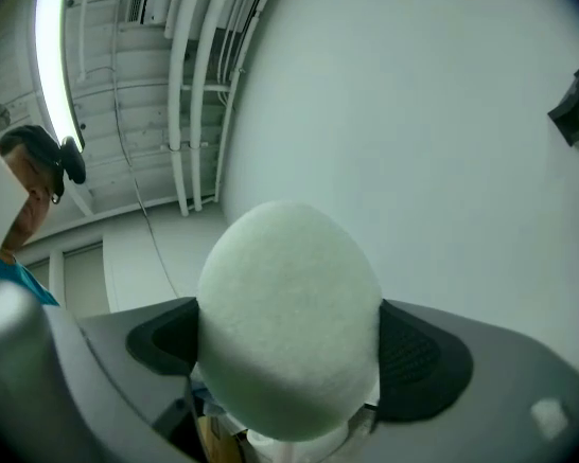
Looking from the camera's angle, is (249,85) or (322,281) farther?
(249,85)

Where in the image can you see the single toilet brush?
[286,316]

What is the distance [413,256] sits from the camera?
43.0 centimetres

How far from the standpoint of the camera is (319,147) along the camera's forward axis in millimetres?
597

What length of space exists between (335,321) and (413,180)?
49.0 centimetres

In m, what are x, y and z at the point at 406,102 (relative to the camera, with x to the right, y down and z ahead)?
(0.329, -0.360, 0.308)

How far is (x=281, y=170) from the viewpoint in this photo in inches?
32.62

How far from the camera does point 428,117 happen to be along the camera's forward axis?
11.08 inches

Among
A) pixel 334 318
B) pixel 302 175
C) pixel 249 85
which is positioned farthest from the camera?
pixel 249 85

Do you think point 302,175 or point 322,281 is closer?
point 322,281

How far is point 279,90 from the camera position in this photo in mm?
659

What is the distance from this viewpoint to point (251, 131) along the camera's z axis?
96.2 cm

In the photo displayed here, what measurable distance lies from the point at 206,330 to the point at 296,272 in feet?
0.170

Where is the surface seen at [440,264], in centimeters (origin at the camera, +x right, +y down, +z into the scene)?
(44.3, 10.3, 36.5)

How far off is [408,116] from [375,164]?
177mm

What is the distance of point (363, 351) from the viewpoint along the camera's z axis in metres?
0.064

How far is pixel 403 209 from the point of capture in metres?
0.421

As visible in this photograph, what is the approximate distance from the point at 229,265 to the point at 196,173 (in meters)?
1.657
